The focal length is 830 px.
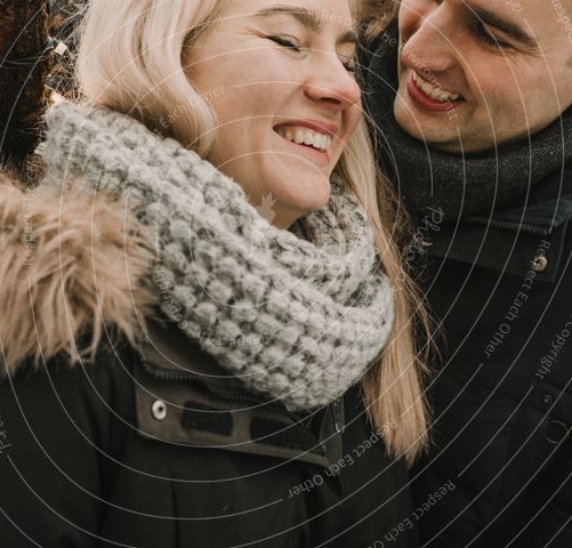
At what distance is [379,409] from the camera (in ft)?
2.82

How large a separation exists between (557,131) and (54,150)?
1.74 ft

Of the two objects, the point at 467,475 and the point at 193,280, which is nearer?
the point at 193,280

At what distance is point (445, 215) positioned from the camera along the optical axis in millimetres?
914

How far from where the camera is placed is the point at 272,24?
74 cm

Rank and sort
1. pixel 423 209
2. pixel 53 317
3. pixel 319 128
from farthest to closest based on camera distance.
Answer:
pixel 423 209, pixel 319 128, pixel 53 317

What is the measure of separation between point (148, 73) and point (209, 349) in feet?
0.82

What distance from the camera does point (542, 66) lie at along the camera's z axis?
34.6 inches

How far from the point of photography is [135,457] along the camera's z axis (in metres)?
0.69

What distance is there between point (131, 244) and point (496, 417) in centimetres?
45

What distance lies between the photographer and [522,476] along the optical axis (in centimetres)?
90

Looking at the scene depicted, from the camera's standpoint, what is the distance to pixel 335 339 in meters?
0.75

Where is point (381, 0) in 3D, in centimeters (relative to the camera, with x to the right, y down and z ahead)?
(11, -31, 95)

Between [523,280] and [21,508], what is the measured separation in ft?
1.84

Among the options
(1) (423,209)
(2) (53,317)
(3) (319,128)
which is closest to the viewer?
(2) (53,317)

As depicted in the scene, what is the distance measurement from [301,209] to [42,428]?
301 millimetres

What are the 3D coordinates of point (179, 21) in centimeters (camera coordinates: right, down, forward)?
(-9, -22, 73)

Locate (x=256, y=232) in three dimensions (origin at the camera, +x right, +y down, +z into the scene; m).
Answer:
(-0.03, -0.04, 0.71)

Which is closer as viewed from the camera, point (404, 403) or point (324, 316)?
point (324, 316)

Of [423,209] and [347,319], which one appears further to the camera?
[423,209]

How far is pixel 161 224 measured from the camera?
26.9 inches

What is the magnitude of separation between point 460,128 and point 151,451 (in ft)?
1.55

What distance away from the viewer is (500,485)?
0.91 metres
